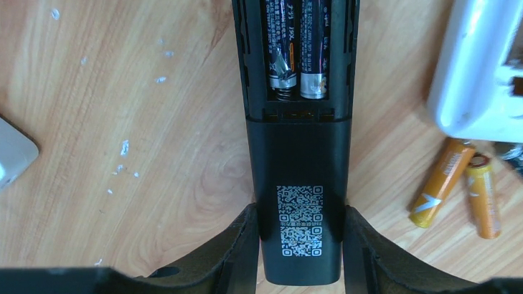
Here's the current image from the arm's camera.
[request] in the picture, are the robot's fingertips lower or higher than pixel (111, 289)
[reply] The robot's fingertips are higher in the picture.
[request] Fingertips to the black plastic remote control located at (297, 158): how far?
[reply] I'd put it at 4 centimeters.
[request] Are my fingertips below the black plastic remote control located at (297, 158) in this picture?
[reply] Yes.
